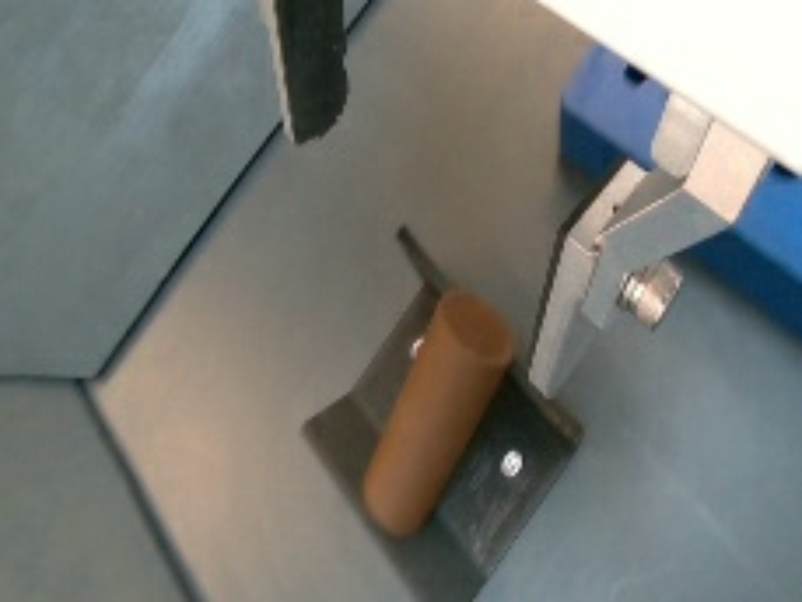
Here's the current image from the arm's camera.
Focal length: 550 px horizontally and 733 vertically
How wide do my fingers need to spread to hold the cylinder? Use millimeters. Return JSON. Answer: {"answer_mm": 39}
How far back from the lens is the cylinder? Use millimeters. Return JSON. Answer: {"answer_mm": 246}
